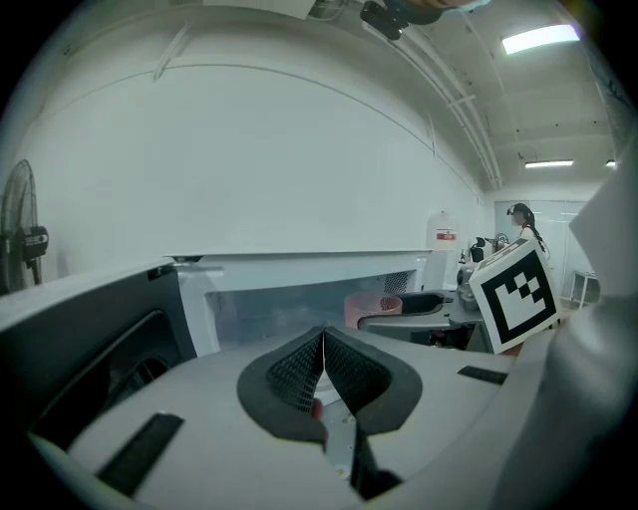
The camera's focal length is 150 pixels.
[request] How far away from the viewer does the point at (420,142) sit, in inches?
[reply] 46.4 in.
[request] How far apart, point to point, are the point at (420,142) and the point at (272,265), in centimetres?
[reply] 190.7 cm.
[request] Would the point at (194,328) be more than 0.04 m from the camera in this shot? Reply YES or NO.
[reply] YES.
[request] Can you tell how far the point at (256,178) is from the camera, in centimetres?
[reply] 64.0 cm.
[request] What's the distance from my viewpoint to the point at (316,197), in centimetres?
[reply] 78.2 cm.
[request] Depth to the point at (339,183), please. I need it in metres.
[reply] 0.832 m.
